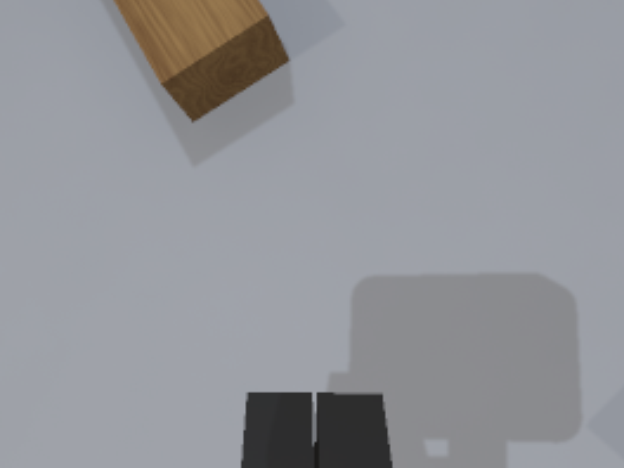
From where the picture was taken, the surface at (206, 265) is about 23.8cm away.
The vector from the surface at (206, 265) to the surface at (178, 400) has a length of 4.5cm.
From where the picture was taken, the surface at (570, 3) is about 23.8cm away.
The distance between the lens and the surface at (367, 294) is 22.4cm.
In this image, the depth of the surface at (577, 86) is roughly 22.9cm.
Between the surface at (577, 86) and the surface at (372, 221), the distance is 7.8cm.
